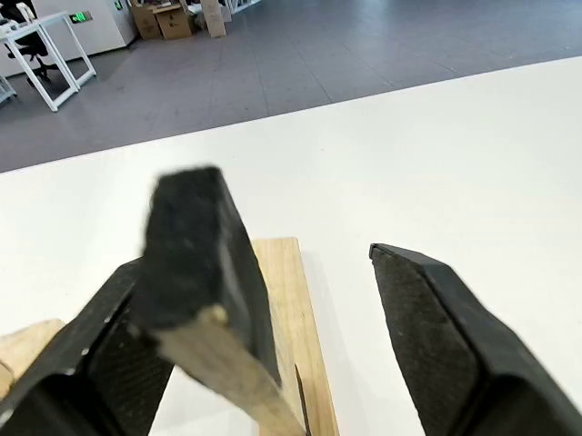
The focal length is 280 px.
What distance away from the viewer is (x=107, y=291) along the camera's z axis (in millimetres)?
66

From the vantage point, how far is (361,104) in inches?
13.45

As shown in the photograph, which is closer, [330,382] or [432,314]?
[432,314]

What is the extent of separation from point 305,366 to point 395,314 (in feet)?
0.239

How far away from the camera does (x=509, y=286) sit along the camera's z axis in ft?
0.547

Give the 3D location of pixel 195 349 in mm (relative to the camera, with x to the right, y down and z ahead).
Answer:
(-20, 25, 61)

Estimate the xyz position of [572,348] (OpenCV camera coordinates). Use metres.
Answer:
(0.150, 0.059, 0.142)

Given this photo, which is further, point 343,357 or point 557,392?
point 343,357

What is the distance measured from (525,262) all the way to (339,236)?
11.7 centimetres

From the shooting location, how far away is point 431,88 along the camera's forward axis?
0.340 m

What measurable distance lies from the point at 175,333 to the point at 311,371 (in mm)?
95

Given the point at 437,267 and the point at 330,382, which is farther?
the point at 330,382

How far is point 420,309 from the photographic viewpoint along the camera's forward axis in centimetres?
6.6

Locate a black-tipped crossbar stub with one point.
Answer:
[205,272]

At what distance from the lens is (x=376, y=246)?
3.52 inches

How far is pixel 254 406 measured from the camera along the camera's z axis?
0.071 meters

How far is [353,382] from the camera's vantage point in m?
0.143
